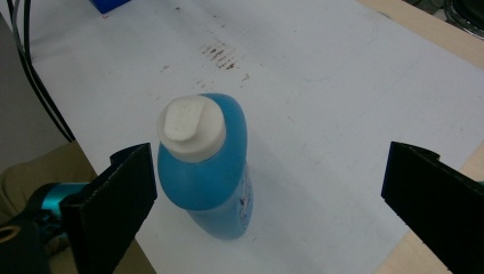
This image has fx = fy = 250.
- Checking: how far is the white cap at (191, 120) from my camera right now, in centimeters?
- 12.0 centimeters
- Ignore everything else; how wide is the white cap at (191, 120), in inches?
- 1.3 inches
